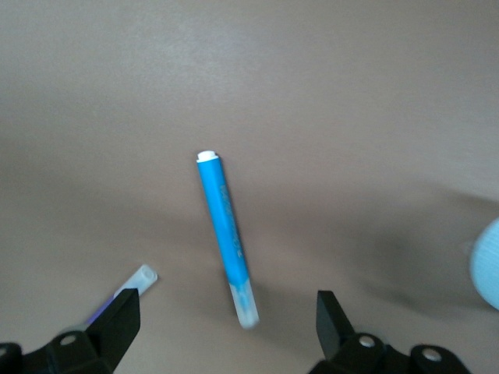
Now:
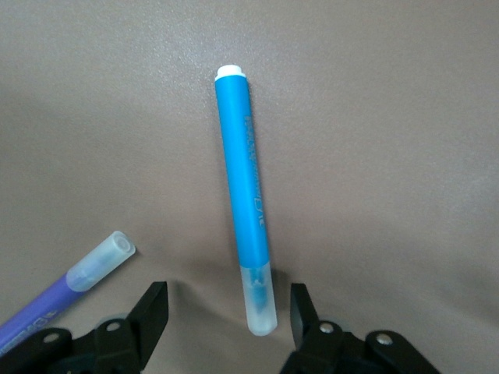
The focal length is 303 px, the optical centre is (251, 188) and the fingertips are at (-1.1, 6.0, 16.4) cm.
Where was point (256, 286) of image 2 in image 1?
[241, 296]
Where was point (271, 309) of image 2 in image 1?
[253, 311]
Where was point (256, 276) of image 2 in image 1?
[240, 289]
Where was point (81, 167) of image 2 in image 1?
[112, 223]
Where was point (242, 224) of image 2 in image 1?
[227, 257]
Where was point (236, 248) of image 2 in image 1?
[225, 271]
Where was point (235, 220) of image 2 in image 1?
[222, 254]
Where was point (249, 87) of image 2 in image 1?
[221, 163]
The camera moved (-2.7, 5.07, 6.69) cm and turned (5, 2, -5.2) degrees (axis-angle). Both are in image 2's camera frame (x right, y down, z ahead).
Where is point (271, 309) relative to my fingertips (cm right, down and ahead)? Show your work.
Match in image 1: (253, 311)
Lens distortion: small
With the camera's turn undone = (253, 311) rotated by (-5, -2, 5.2) degrees = (229, 342)
Disparity in x = 229 - 271 = -42 px
Pixels from centre = 229 - 251 = -22 px
Depth = (focal length * move right - pixels from centre * move ahead) / disparity = (303 * (-2.7) - (-22) * 6.69) / (-42) = (-818.1 - (-147.18)) / (-42) = -670.92 / (-42) = 16.0 cm
Right of the camera = (x - centre x) * depth / focal length = (271 - 251) * 16.0 / 303 = 1.1 cm
Down from the camera = (y - centre y) * depth / focal length = (309 - 188) * 16.0 / 303 = 6.4 cm
From the fingertips = (right, down, depth) - fingertips = (1.1, 6.4, 16.0) - (-1.1, 6.0, 16.4) = (2.2, 0.4, -0.4) cm
Between the fingers? maybe
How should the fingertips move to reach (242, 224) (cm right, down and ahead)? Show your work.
Match in image 1: (227, 257)
Lens distortion: small
With the camera's turn undone = (227, 257) rotated by (-5, -2, 5.2) degrees = (208, 283)
Disparity in y = 283 - 224 = 59 px
Pixels from centre = 283 - 188 = 95 px
Depth = (focal length * move down - pixels from centre * move ahead) / disparity = (303 * 5.07 - 95 * 6.69) / 59 = (1536.21 - 635.55) / 59 = 900.66 / 59 = 15.3 cm
Right of the camera = (x - centre x) * depth / focal length = (242 - 251) * 15.3 / 303 = -0.5 cm
Down from the camera = (y - centre y) * depth / focal length = (224 - 188) * 15.3 / 303 = 1.8 cm
From the fingertips = (right, down, depth) - fingertips = (-0.5, 1.8, 15.3) - (-1.1, 6.0, 16.4) = (0.6, -4.2, -1.1) cm
Between the fingers? no
